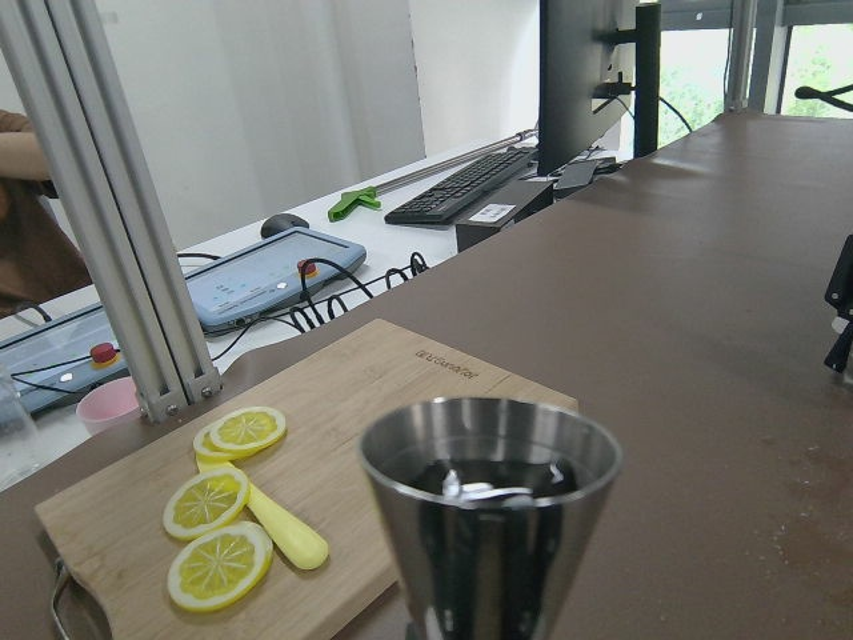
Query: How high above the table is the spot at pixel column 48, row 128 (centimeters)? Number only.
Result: 25.2
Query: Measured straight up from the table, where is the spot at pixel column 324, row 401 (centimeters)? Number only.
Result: 1.7
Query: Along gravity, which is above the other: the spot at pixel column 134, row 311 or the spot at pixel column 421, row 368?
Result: spot at pixel column 134, row 311
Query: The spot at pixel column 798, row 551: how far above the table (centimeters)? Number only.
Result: 0.0
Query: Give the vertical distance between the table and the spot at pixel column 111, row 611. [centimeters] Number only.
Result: 1.7
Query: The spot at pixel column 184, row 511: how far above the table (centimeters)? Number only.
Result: 2.3
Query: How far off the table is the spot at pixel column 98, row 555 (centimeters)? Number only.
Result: 1.6
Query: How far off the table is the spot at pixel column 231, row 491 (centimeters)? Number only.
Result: 2.5
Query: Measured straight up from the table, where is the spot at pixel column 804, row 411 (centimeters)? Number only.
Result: 0.0
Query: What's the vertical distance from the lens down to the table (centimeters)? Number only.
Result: 30.8
